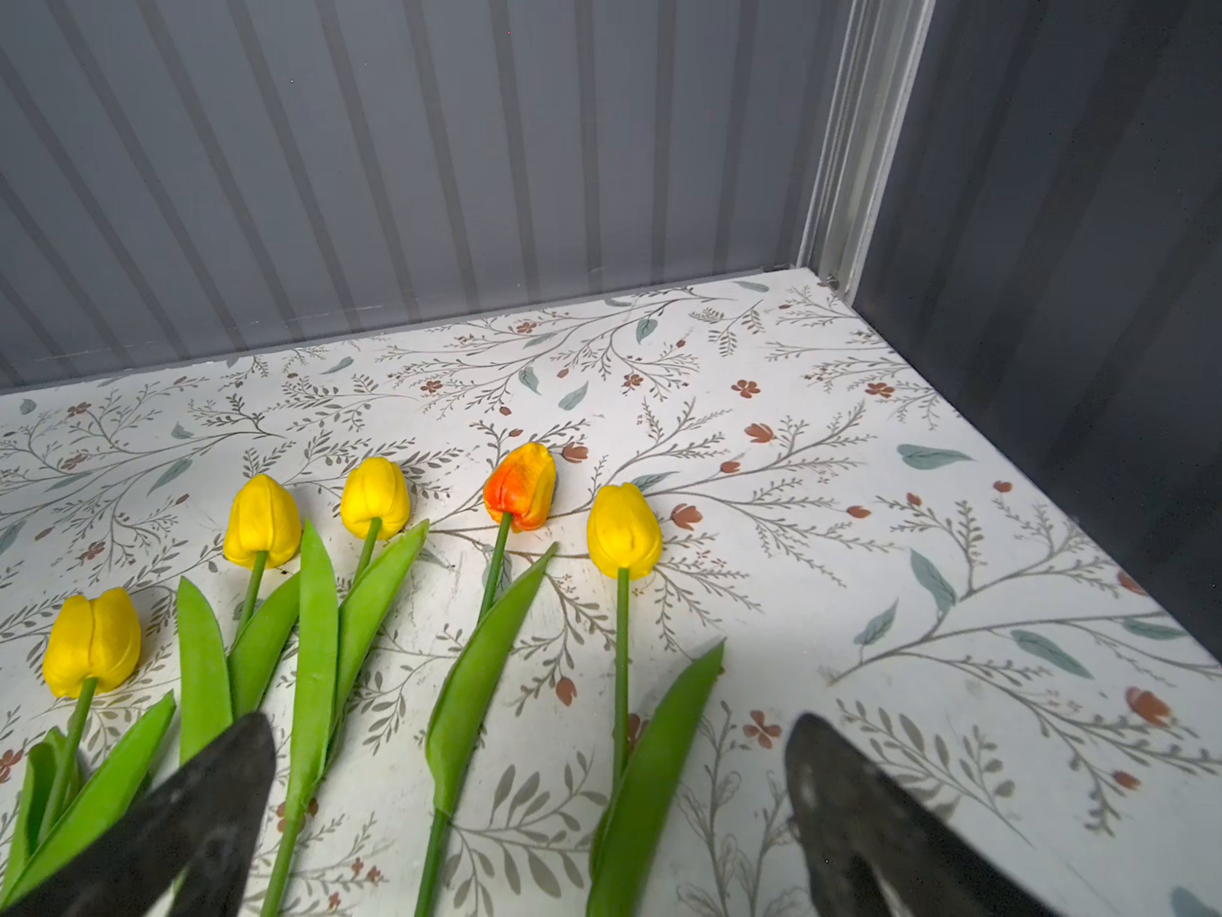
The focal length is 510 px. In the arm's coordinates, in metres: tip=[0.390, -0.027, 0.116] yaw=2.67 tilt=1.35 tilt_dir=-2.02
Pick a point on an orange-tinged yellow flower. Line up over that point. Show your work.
Orange-tinged yellow flower: at (524, 479)
Where the gripper would land: (573, 898)
Offset right in the image ≈ -0.015 m
Offset up in the image ≈ 0.139 m
Image right, in the arm's axes = (cos(yaw), sin(yaw)) = (cos(2.67), sin(2.67)) = (-0.891, 0.454)
Image up, in the arm's axes = (-sin(yaw), cos(yaw)) = (-0.454, -0.891)
Move = offset right · image right + offset up · image up = -0.015 · (-0.891, 0.454) + 0.139 · (-0.454, -0.891) = (-0.050, -0.131) m
New position = tip + move = (0.390, -0.027) + (-0.050, -0.131) = (0.340, -0.158) m
Distance to move = √((-0.050)² + (-0.131)²) = 0.140 m
Already lined up (within 0.02 m)? 0.140 ≥ 0.02, so no
